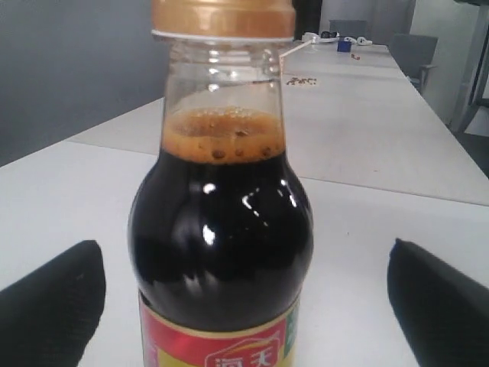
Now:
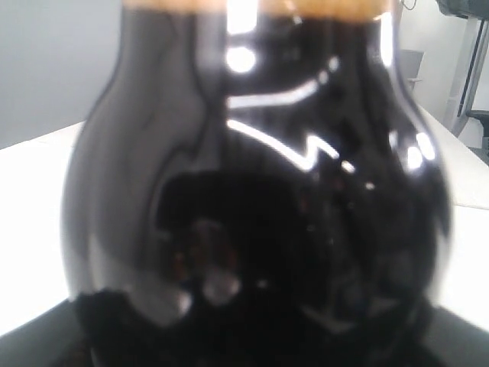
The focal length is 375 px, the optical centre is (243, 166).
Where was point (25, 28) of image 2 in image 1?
[55, 33]
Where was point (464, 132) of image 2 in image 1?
[475, 121]
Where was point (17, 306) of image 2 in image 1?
hidden
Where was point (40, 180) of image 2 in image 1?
[82, 177]
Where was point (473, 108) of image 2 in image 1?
[483, 96]
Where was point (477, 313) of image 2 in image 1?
hidden
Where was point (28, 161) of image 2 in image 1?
[70, 160]
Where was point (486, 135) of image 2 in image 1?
out of view
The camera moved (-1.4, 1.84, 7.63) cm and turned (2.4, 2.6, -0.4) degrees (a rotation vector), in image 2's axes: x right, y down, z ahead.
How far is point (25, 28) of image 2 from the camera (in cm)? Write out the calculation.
In image 1: (55, 33)
Lens distortion: small
Corrected for the turn = (55, 33) rotated by (-2.4, -2.6, 0.4) degrees = (37, 46)
Shift in y = 46 - 28 = 18 px
Pixels from centre = 46 - 166 = -120 px
Depth = (focal length * move down - pixels from centre * move ahead) / shift = (375 * 1.84 - (-120) * 7.63) / 18 = (690 - (-915.6)) / 18 = 1605.6 / 18 = 89.2 cm
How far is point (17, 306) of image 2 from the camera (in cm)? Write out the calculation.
In image 1: hidden, so can't triangulate
Depth ~ 24.7 cm
